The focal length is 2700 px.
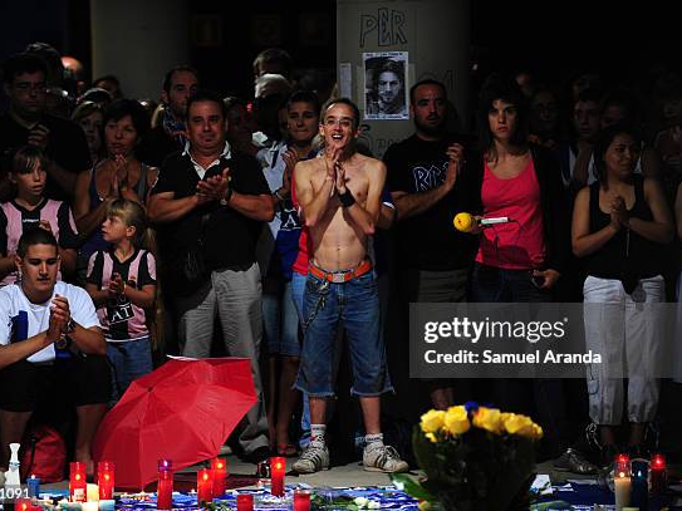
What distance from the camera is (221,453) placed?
15447mm

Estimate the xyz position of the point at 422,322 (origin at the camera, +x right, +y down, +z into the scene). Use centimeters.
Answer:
(47, 38, 1539)

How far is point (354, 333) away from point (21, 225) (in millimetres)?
1913

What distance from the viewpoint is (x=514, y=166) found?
15.0 m

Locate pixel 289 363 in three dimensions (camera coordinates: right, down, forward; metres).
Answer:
(-0.29, 0.61, 15.33)

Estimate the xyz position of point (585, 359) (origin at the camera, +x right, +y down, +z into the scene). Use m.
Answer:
(1.36, 0.58, 14.98)

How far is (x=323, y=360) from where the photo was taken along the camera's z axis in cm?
1478

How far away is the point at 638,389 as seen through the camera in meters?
14.6

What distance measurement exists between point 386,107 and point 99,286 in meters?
2.26

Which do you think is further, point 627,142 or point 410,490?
point 627,142

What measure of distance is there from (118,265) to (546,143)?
3.00 m

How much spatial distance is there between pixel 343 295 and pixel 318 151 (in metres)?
1.10

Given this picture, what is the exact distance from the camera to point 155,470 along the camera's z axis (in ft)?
44.3

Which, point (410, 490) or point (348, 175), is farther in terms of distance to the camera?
point (348, 175)

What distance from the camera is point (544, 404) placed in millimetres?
14951

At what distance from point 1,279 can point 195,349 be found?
1.16 m

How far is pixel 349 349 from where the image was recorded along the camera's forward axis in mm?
14915

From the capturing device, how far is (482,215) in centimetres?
1507

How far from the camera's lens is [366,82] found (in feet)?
53.0

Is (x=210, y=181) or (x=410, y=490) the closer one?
(x=410, y=490)

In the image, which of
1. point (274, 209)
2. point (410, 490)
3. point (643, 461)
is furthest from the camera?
point (274, 209)

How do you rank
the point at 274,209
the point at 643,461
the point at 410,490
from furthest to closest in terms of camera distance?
1. the point at 274,209
2. the point at 643,461
3. the point at 410,490

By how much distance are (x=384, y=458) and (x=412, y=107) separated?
2139 millimetres
